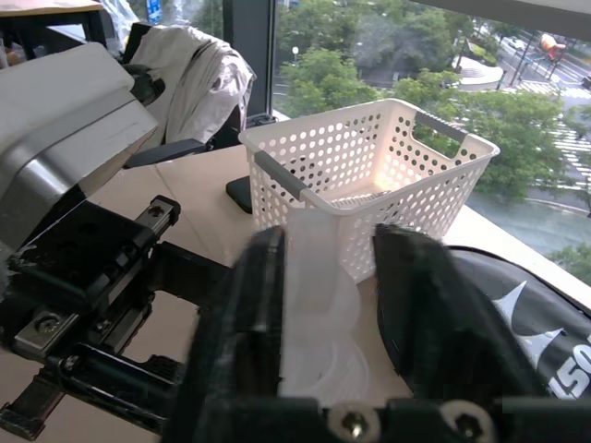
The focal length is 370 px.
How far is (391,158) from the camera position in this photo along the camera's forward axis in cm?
46.1

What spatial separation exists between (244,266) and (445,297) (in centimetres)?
4.0

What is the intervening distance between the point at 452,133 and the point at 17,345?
40.4cm

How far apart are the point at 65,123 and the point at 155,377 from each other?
3.26 inches

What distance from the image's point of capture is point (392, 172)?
0.465 m

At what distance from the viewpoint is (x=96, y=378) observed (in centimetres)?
11.5

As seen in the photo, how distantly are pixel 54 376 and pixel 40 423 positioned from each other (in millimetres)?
17

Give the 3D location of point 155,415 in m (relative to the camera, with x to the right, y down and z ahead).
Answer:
(-0.042, 0.061, 0.113)

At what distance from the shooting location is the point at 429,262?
75mm

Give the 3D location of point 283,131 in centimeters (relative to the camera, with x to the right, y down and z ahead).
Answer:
(-0.7, -9.3, 38.4)

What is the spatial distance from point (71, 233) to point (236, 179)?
1.211ft

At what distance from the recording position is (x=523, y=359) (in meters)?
0.069

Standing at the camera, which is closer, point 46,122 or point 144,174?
point 46,122

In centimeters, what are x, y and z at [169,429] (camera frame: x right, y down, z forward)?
(-1.9, 3.4, 5.9)

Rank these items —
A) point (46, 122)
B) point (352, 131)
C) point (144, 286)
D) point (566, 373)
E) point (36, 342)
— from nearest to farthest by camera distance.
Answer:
point (46, 122) → point (36, 342) → point (144, 286) → point (566, 373) → point (352, 131)

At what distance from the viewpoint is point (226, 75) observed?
3.019 feet

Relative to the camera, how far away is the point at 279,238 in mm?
89

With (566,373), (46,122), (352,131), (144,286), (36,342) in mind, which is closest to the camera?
(46,122)

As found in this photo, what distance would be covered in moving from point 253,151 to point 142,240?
221mm

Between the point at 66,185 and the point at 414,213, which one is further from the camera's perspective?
the point at 414,213

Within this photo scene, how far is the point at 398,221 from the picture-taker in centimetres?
32.5

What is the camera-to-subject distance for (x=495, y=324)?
7.0cm

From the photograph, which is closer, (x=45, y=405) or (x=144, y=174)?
(x=45, y=405)
